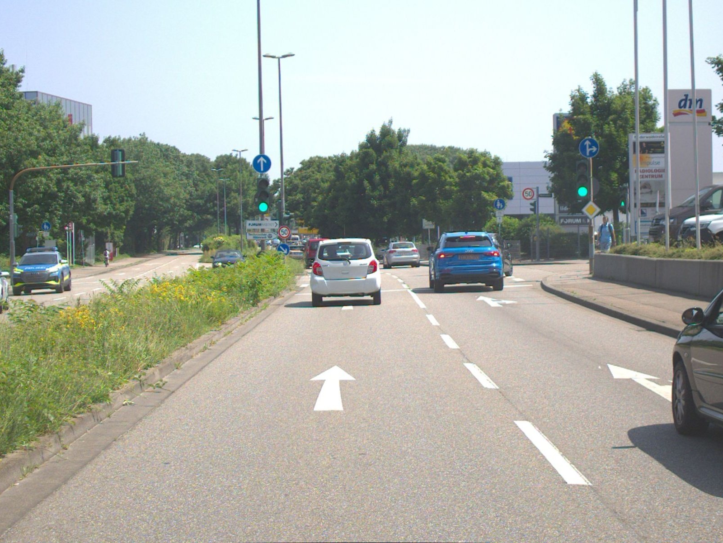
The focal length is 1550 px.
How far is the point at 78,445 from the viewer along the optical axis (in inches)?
449

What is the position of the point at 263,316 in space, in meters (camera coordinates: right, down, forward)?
(-1.92, 0.88, 30.33)

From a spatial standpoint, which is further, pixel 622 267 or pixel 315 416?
pixel 622 267

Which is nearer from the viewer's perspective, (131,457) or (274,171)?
(131,457)

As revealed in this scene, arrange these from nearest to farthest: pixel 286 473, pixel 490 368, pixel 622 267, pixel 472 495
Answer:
1. pixel 472 495
2. pixel 286 473
3. pixel 490 368
4. pixel 622 267

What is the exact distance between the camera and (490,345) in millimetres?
22293

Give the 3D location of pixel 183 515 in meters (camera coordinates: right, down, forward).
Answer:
(-0.99, 1.35, 8.62)

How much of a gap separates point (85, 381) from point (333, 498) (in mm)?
3539

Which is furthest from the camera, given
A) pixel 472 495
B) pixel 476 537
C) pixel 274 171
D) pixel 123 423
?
pixel 274 171

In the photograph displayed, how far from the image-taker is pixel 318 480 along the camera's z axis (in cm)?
990

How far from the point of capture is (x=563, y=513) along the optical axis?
868cm

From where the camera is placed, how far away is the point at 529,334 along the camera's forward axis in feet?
80.0

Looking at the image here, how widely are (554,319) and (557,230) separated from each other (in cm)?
5168

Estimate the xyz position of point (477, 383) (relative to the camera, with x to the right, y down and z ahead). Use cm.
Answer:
(122, 117, 1630)

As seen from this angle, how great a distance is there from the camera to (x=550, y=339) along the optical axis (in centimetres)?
2331

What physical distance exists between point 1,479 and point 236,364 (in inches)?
388

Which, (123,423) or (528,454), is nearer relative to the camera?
(528,454)

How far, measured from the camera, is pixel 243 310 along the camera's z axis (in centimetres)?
2803

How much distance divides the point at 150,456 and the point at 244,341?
12653 mm

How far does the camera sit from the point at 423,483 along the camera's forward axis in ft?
32.0

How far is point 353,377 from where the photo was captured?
56.3ft

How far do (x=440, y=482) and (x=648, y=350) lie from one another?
11703mm

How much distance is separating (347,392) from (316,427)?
2.84m
